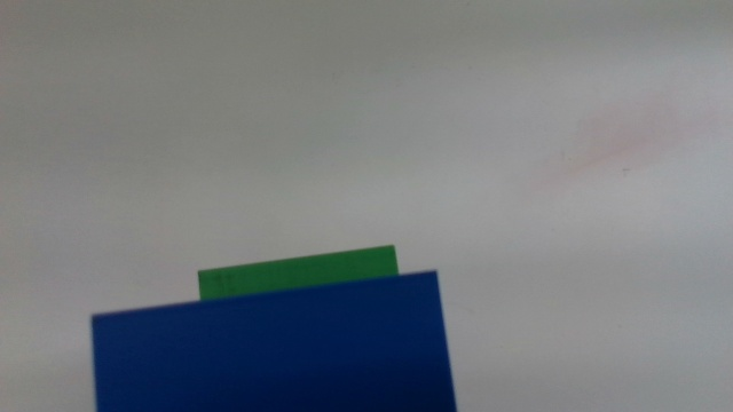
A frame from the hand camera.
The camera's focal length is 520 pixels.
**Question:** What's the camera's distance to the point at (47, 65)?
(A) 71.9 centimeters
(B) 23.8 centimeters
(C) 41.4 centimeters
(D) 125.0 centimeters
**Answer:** B

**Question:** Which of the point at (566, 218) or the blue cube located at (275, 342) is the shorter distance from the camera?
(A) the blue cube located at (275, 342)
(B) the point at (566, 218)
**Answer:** A

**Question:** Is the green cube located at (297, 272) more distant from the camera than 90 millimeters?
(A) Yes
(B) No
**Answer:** A

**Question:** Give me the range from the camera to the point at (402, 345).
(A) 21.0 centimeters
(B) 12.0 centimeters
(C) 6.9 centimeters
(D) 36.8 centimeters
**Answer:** B

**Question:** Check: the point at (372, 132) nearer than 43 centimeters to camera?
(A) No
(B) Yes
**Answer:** B

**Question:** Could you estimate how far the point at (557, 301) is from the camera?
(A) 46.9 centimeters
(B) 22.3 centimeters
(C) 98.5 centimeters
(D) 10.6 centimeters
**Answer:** B

